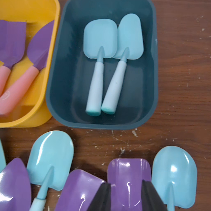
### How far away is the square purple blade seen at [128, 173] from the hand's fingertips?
Roughly 140 millimetres

